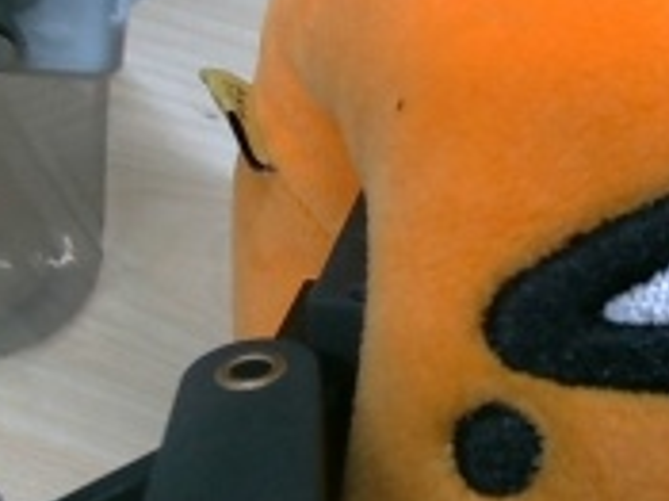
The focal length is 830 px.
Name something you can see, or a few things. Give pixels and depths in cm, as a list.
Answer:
- plush toy (621, 216): 6.3 cm

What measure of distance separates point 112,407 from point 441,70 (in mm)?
200

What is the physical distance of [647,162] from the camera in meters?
0.063

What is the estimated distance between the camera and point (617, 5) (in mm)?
65

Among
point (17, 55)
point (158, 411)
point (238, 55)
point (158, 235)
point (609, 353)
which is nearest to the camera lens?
point (609, 353)

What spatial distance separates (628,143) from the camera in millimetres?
63

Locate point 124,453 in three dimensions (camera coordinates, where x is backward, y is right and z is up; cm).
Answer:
(-24.4, -5.4, -5.3)

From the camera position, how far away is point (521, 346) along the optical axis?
0.207 feet

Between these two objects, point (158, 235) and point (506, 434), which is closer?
point (506, 434)

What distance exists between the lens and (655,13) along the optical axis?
64 millimetres

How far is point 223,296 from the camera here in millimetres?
261

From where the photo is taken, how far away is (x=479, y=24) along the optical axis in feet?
0.229

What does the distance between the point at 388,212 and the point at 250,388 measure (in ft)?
0.061

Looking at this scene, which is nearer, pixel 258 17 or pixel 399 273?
pixel 399 273

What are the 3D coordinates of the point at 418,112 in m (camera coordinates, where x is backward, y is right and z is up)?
(-0.072, 0.007, 0.012)

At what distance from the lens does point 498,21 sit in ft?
0.226

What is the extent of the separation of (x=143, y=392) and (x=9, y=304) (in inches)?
1.81
